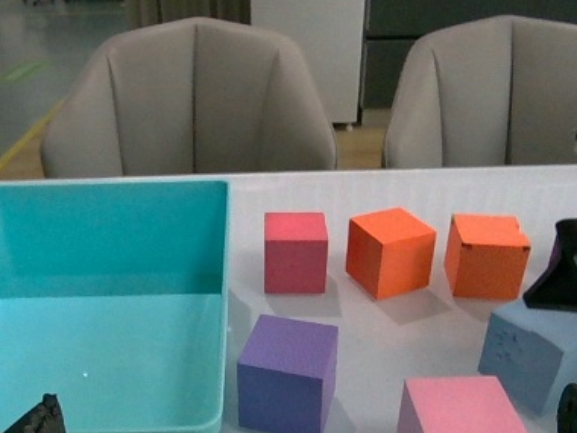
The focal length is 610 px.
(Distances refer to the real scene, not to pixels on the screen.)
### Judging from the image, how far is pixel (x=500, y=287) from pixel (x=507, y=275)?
Around 1.4 cm.

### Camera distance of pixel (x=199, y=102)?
The camera is 105.5 cm from pixel (x=199, y=102).

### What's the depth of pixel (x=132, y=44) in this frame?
Somewhere near 104.5 cm.

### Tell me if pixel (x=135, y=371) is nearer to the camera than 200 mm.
No

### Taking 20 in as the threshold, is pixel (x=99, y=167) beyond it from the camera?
Yes

